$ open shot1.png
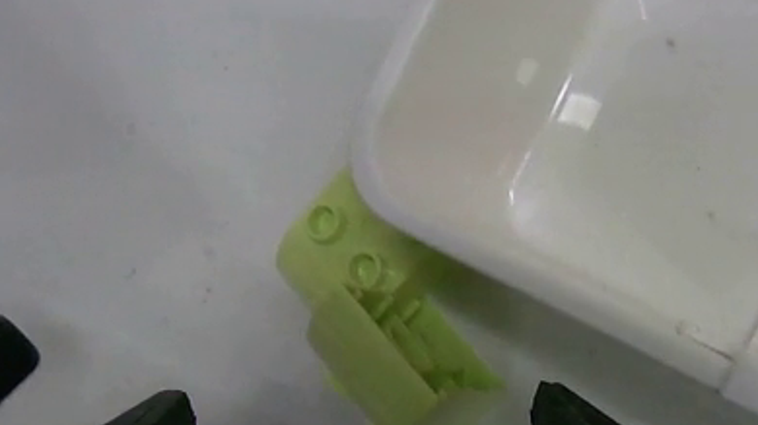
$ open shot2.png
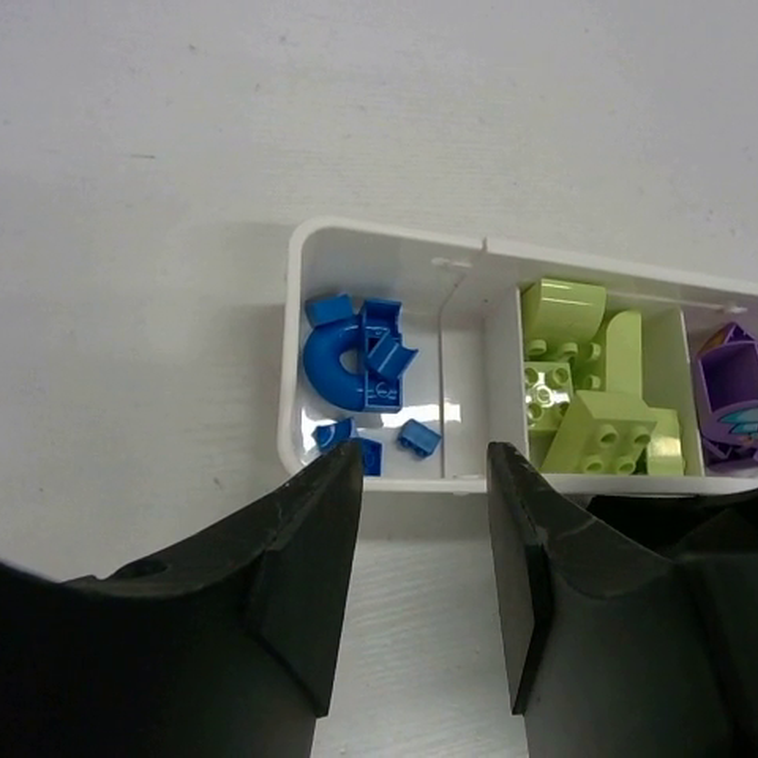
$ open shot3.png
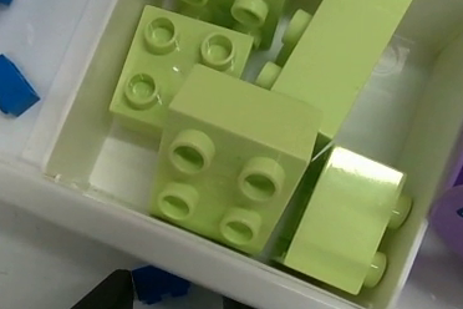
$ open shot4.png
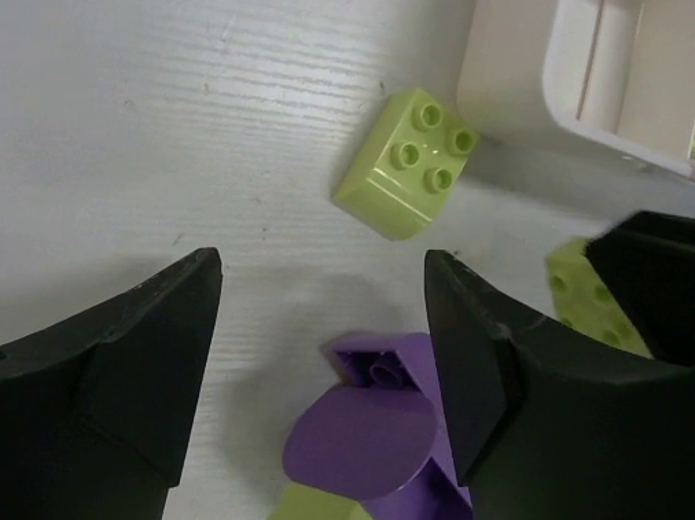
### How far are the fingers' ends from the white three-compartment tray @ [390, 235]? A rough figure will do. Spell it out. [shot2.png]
one hundred eleven millimetres

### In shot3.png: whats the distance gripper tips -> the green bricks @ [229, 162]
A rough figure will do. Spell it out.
fifty-five millimetres

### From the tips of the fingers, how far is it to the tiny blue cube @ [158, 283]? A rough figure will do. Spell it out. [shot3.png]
six millimetres

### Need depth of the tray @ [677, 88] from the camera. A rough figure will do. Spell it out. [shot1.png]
one hundred seventy-one millimetres

